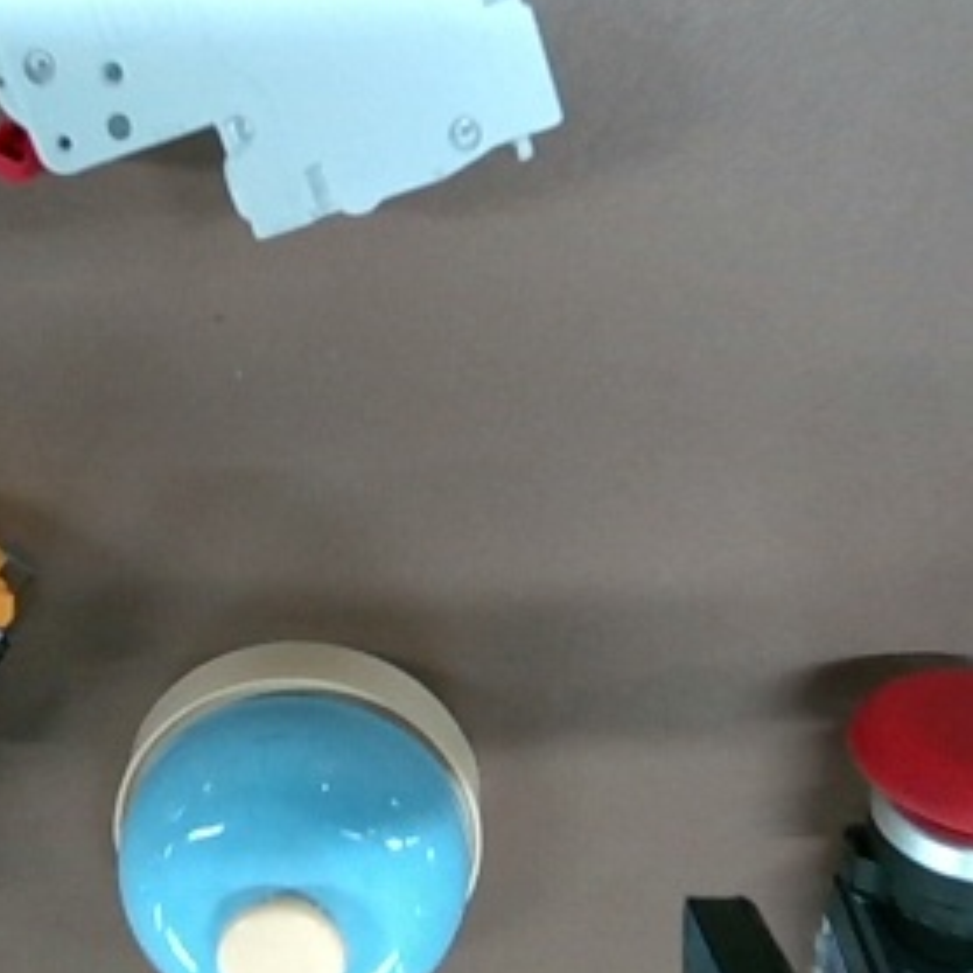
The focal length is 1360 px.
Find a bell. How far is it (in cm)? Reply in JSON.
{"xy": [295, 841], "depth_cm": 20.7}
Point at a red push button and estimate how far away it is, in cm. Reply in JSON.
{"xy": [960, 862], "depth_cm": 20.2}
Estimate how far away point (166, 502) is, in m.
0.23
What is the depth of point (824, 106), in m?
0.20
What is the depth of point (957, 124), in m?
0.20
